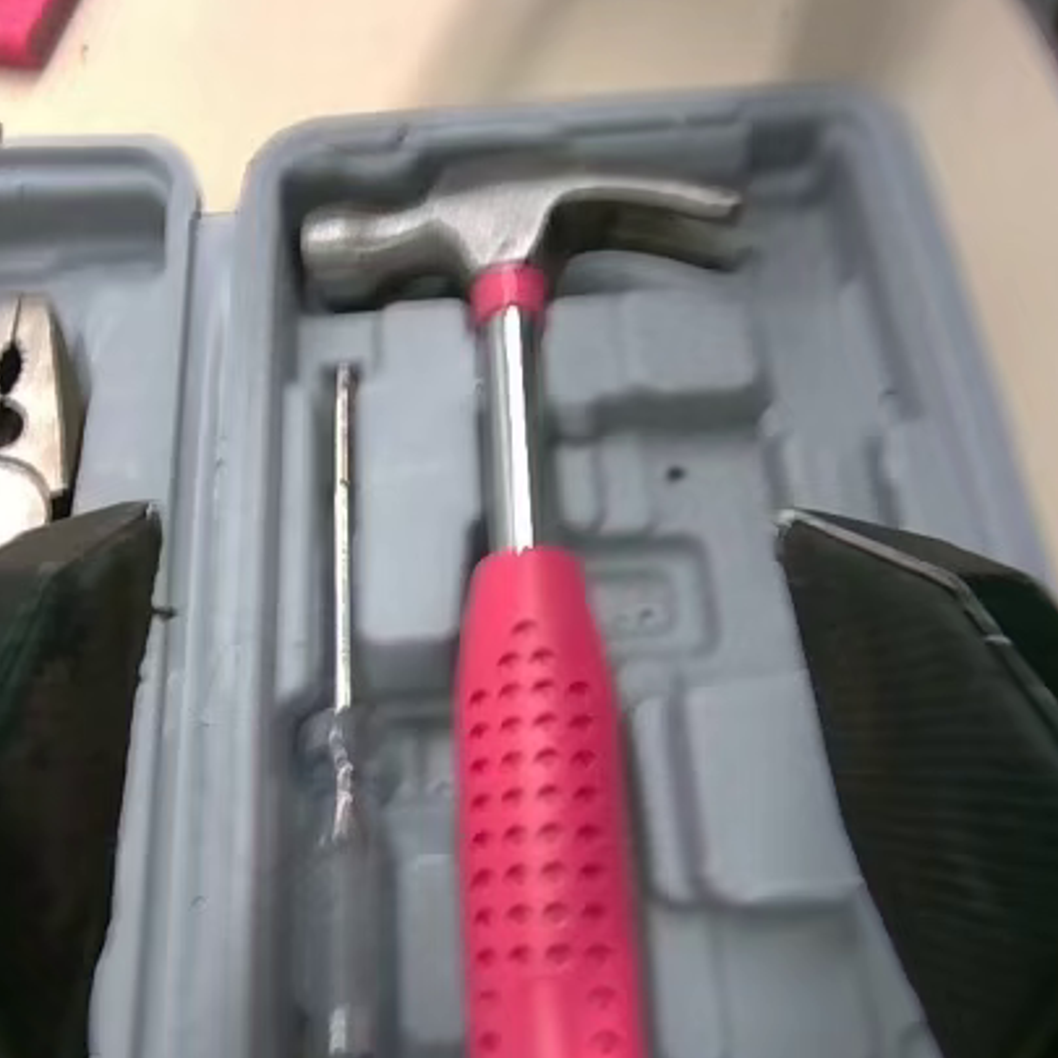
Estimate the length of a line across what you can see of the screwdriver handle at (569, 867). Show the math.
True size: about 2.2 cm
Edge pixels: (460, 873), (632, 865)
Size in pixels = sqrt((632 - 460)^2 + (873 - 865)^2) = 172 px
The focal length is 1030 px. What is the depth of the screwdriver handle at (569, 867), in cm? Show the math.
Distance from the camera = focal length * true size / size in pixels = 1030 * 2.2 / 172 = 13.2 cm
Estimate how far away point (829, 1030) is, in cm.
12.9
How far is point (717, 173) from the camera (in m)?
0.180
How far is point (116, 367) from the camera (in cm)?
17.9
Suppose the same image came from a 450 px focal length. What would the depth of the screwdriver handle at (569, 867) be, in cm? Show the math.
Distance from the camera = focal length * true size / size in pixels = 450 * 2.2 / 172 = 5.8 cm
